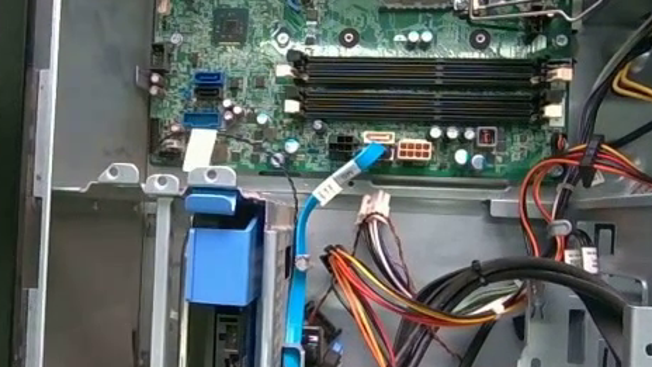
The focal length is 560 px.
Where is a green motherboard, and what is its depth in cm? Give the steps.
Pixel: (316, 30)
Endpoints: (156, 12), (568, 21)
Span in the image = sqrt((568 - 156)^2 + (21 - 12)^2) = 412 px
True span: about 24.2 cm
Depth = focal length * true span / span in the image = 560 * 24.2 / 412 = 32.9 cm
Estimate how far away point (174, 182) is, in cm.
19.6
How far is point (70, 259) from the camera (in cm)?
25.8
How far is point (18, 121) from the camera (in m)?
0.189
